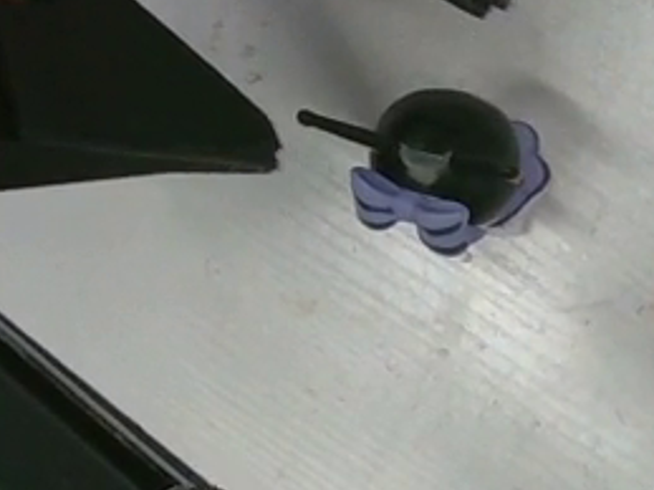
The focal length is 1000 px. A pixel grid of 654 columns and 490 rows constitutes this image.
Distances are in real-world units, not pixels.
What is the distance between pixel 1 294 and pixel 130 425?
0.063m

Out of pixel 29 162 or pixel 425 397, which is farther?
pixel 425 397

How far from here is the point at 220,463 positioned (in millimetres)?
308

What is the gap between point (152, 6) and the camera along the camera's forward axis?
1.010 ft

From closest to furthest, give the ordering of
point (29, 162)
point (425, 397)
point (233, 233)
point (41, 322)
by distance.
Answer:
point (29, 162) < point (425, 397) < point (233, 233) < point (41, 322)

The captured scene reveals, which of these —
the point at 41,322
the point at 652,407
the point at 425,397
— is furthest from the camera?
the point at 41,322

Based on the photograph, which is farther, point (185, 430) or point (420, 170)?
point (185, 430)

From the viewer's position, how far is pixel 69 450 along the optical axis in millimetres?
335

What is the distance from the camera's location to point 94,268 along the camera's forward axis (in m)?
0.324

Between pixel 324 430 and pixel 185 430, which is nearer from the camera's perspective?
pixel 324 430

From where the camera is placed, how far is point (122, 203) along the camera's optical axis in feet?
1.042

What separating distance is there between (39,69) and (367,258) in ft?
0.361

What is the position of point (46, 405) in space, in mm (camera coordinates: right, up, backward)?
(-92, -54, -338)

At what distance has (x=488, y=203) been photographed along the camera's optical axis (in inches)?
8.77

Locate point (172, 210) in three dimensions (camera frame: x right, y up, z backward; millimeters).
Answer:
(-46, 10, -310)

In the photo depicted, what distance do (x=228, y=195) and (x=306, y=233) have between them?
2.8 cm

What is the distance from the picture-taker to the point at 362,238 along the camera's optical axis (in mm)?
281

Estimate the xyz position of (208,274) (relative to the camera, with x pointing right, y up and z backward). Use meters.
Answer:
(-0.035, -0.009, -0.305)

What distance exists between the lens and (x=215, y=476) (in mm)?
309

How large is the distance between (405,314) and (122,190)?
10.0 centimetres

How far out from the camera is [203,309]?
0.307 meters

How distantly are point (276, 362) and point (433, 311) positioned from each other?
0.053 meters

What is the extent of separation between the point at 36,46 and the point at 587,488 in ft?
0.558
